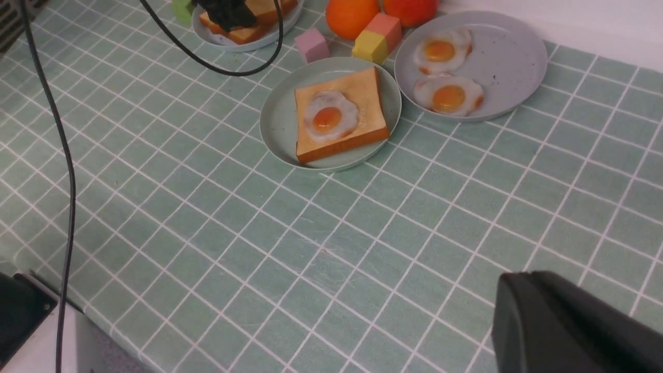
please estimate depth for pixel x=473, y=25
approximately 64.8 cm

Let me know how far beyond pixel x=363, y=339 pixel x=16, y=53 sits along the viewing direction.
approximately 39.9 cm

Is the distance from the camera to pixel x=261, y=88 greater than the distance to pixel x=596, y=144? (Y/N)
Y

